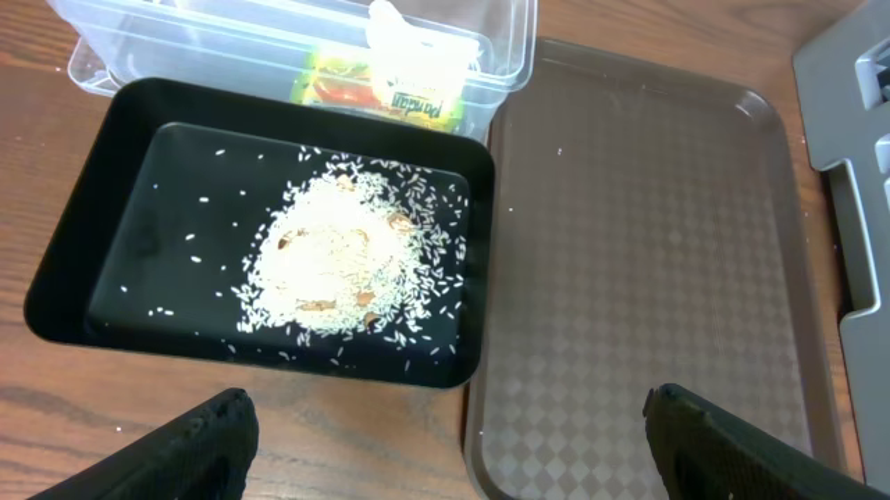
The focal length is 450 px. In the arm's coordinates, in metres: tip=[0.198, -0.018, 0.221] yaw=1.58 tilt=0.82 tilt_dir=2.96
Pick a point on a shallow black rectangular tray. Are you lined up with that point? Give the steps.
Shallow black rectangular tray: at (174, 120)
Spot straight below the gripper: (377, 412)
Gap right in the picture ~ -0.168 m
Gap up in the picture ~ 0.210 m
Picture right, in the arm's axes = (cos(yaw), sin(yaw)) = (cos(1.58), sin(1.58)) = (-0.009, 1.000)
Picture up, in the arm's axes = (-sin(yaw), cos(yaw)) = (-1.000, -0.009)
Move = gap right * picture right + gap up * picture up = -0.168 * (-0.009, 1.000) + 0.210 * (-1.000, -0.009) = (-0.208, -0.170) m
Target = tip + move = (0.198, -0.018) + (-0.208, -0.170) = (-0.010, -0.188) m
Distance to move = sqrt((-0.208)**2 + (-0.170)**2) = 0.269 m
Lined up (within 0.02 m)? 0.269 >= 0.02, so no
